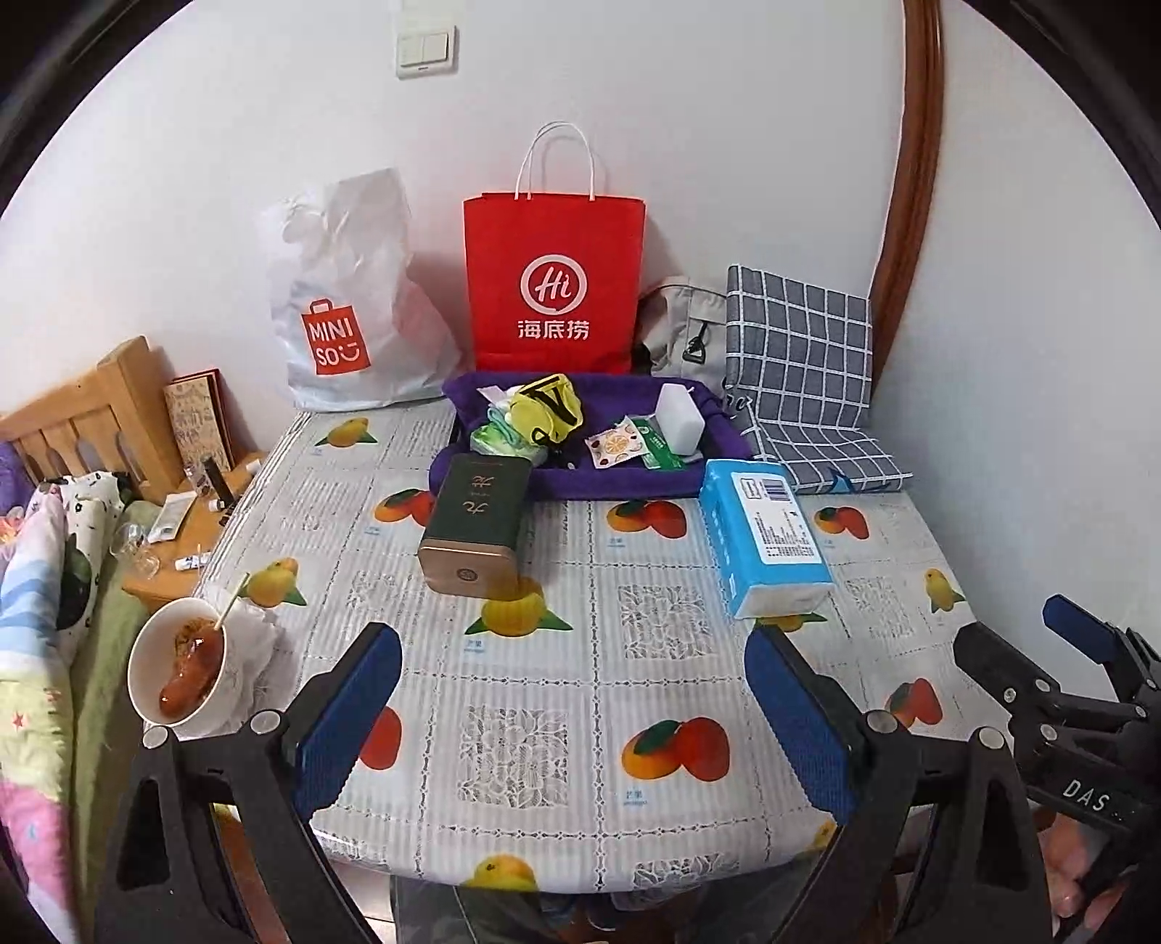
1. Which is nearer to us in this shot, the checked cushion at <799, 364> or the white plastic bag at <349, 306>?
the white plastic bag
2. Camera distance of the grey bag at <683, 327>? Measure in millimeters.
598 mm
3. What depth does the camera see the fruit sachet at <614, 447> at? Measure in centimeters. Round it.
52 cm
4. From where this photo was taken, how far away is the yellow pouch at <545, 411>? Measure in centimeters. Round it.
47 cm
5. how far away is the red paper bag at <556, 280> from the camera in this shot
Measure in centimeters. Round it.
53 cm
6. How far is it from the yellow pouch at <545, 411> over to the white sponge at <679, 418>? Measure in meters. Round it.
0.15 m
